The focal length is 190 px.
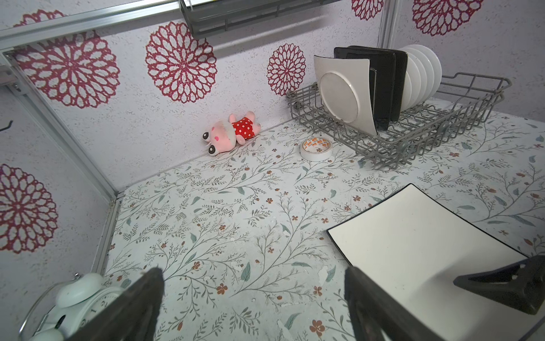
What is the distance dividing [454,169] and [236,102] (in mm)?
643

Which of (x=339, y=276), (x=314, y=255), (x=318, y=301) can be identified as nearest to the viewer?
(x=318, y=301)

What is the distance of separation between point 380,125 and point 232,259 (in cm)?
55.7

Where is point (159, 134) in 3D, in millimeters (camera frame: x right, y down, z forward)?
(-333, -112, 661)

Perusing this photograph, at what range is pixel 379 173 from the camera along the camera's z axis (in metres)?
0.474

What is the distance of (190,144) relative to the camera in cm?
71.9

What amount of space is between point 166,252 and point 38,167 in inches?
14.36

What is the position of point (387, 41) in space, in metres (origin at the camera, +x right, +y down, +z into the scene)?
(0.558, -0.504, 0.807)

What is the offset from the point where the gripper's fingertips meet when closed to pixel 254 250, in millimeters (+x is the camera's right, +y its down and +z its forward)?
(-4, 104, 290)

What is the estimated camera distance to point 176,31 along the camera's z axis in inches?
21.62

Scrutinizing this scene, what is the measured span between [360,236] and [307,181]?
0.590 feet

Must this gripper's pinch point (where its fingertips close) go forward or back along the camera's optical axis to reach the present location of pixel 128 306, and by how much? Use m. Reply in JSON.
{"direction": "back", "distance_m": 0.025}

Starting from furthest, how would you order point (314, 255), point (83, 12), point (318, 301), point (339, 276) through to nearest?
1. point (83, 12)
2. point (314, 255)
3. point (339, 276)
4. point (318, 301)

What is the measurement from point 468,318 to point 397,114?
479 mm

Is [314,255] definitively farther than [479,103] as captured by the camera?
No

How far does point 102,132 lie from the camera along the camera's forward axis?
593 mm

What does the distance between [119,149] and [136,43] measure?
310 millimetres

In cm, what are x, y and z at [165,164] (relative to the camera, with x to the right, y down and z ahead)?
(-34.1, -1.5, 71.7)

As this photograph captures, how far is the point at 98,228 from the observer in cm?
56.9

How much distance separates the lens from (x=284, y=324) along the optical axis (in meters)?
0.285

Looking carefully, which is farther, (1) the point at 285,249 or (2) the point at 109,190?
(2) the point at 109,190

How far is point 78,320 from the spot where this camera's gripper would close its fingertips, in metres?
0.291

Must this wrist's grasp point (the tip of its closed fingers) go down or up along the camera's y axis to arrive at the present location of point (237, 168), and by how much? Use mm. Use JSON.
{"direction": "up", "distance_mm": 53}

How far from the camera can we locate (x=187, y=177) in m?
0.623

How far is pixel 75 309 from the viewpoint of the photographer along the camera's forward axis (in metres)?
0.245

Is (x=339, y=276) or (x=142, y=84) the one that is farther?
(x=142, y=84)

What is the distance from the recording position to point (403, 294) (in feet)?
0.923
